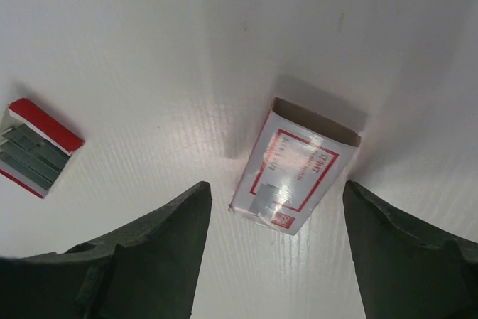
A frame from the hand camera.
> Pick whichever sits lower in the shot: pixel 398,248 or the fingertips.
Pixel 398,248 is lower in the shot.
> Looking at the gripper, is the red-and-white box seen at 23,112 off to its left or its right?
Left, I think.
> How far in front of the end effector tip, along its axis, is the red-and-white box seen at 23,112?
3.6 centimeters forward.
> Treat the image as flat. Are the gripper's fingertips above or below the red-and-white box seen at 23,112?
The gripper's fingertips appear below the red-and-white box seen at 23,112 in the image.
